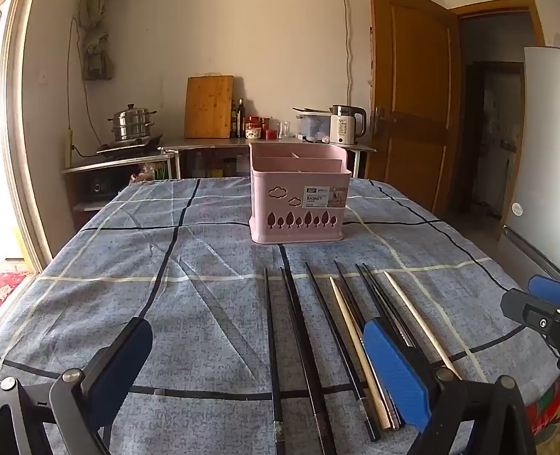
Which has the larger depth value, the surface at (389, 116) or the surface at (286, 422)?
The surface at (389, 116)
How far back from the lens is the surface at (257, 81)?
5.2 feet
Compute the norm of the vector from the surface at (333, 436) to the surface at (257, 81).
6.1 feet
